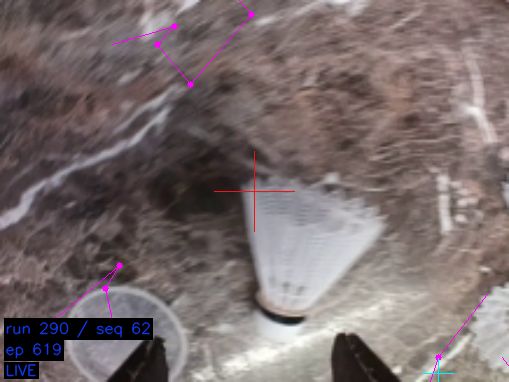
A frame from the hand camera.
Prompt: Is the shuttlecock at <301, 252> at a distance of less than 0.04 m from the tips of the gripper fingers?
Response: No

